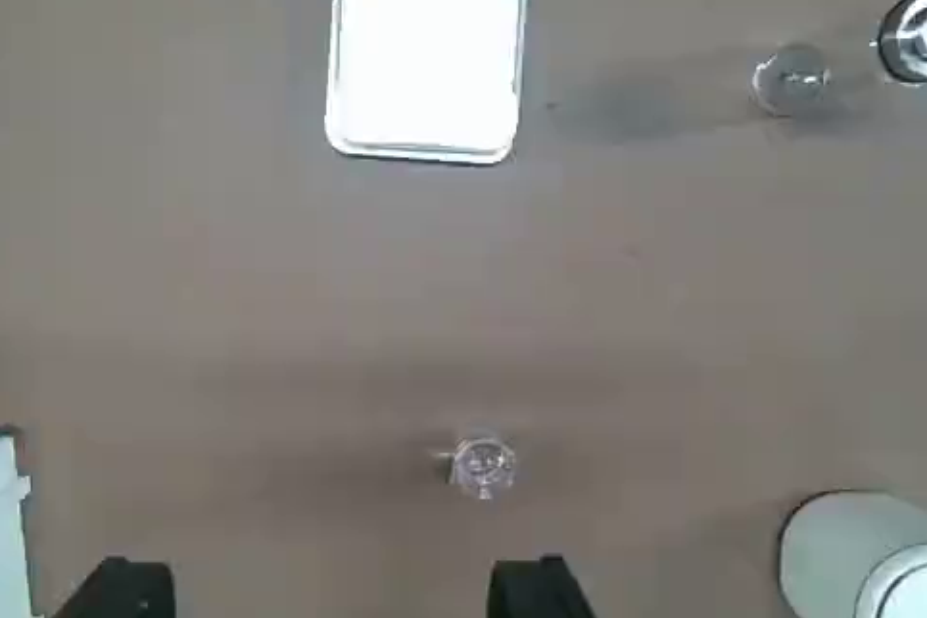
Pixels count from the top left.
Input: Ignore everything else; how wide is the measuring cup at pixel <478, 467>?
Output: about 5.7 cm
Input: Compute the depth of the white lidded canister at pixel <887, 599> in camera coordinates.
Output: about 53.2 cm
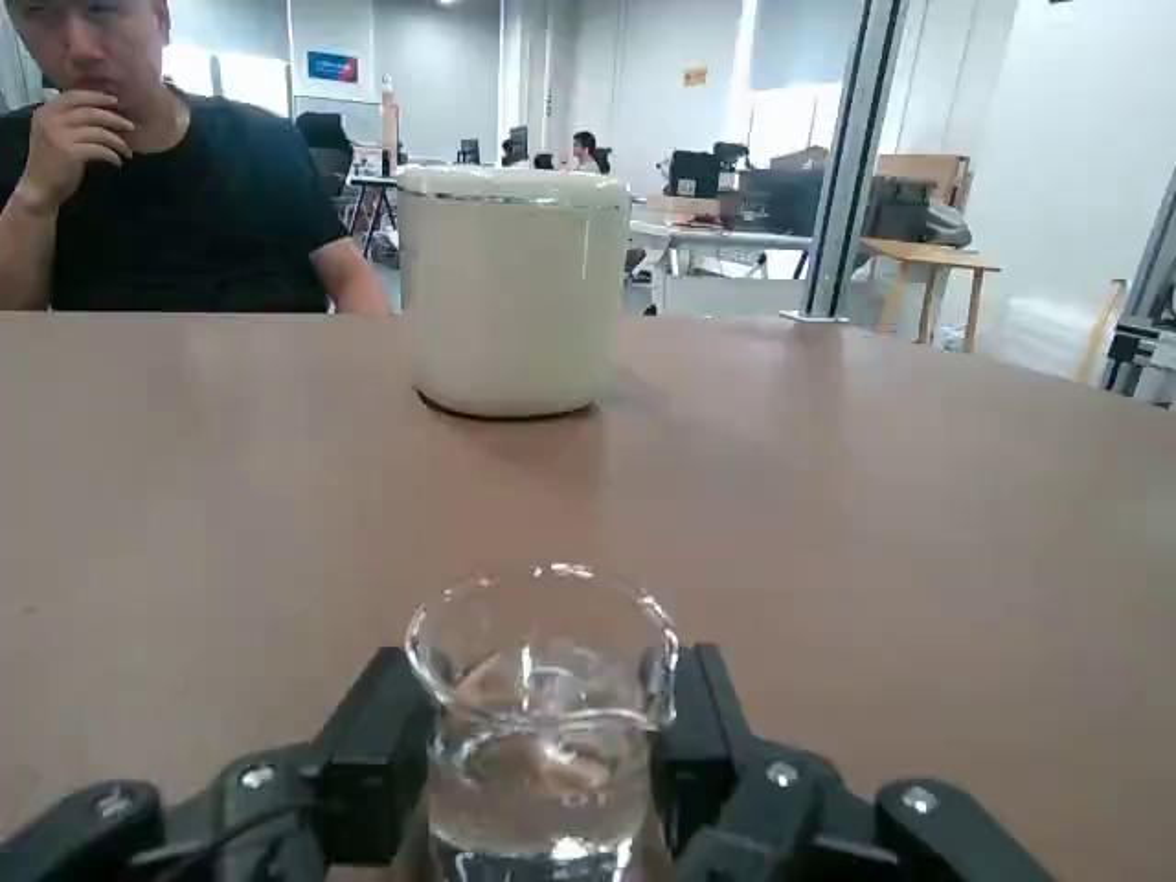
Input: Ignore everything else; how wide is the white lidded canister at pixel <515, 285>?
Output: about 12.9 cm
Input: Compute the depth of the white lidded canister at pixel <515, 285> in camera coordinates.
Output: about 38.7 cm
